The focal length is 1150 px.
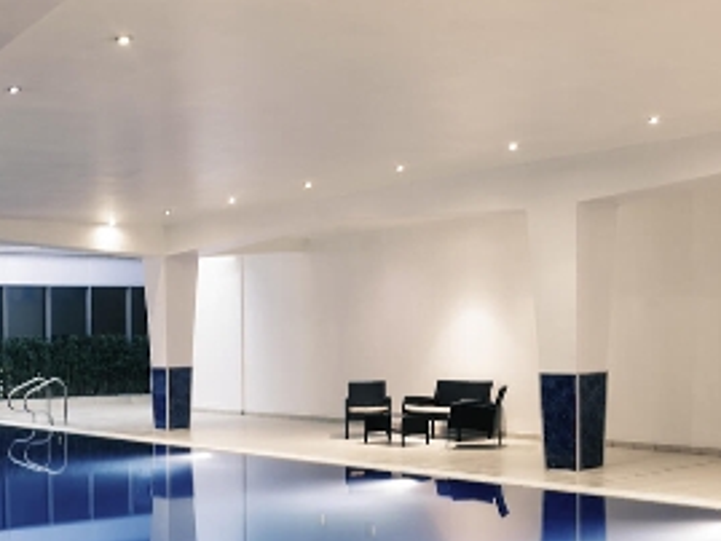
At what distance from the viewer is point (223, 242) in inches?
681

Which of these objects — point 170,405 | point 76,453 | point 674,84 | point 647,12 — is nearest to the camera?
point 647,12

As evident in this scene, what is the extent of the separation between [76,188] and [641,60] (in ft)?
24.5

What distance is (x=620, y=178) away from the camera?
12.3m

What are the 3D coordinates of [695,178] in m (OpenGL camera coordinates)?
(3.16, 0.87, -11.77)

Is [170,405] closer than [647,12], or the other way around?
[647,12]

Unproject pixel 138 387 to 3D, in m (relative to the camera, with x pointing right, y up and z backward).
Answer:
(-5.15, -2.70, -26.28)

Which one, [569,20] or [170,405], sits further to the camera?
[170,405]

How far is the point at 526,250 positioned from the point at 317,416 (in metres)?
5.48

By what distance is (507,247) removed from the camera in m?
16.4

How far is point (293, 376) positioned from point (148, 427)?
9.28 feet

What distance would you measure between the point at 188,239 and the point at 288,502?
7590 mm

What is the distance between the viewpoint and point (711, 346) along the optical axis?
552 inches

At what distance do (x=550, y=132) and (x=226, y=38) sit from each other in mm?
4701

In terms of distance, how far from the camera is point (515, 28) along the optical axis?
7.24 meters

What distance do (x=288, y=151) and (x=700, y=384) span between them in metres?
5.88

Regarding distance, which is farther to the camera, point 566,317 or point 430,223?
point 430,223

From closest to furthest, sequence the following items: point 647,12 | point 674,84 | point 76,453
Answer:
point 647,12 < point 674,84 < point 76,453

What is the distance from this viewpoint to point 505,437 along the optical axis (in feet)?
54.6

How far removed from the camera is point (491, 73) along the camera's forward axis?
27.8 feet

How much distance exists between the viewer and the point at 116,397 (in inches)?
1014

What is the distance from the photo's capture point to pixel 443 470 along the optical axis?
42.5 feet

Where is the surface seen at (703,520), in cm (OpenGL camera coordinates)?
(275, -205, -983)
